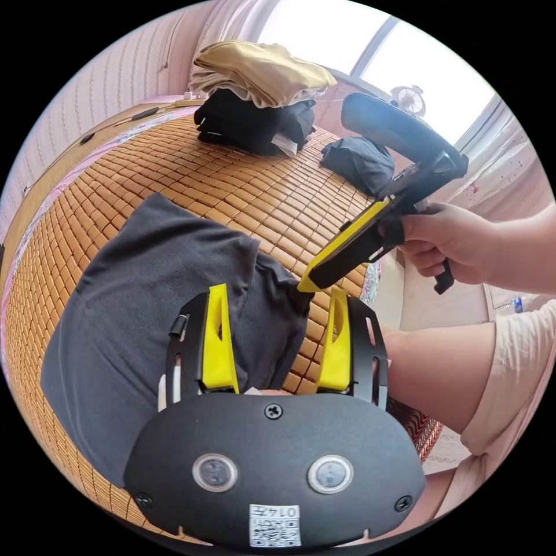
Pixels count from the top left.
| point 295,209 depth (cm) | 29.1 |
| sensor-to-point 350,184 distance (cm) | 39.5 |
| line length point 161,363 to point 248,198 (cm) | 29.0 |
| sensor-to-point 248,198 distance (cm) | 27.5 |
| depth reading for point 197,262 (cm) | 19.3 |
